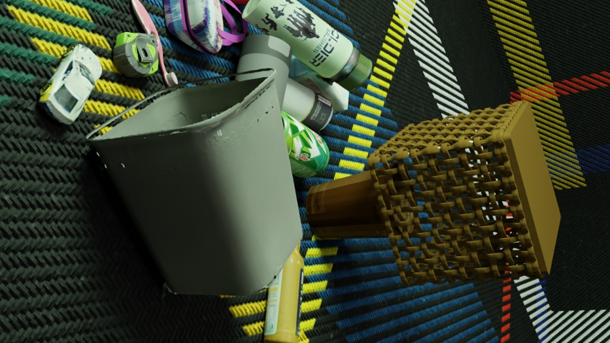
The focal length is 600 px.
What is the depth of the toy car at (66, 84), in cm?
68.8
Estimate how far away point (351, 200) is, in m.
1.018
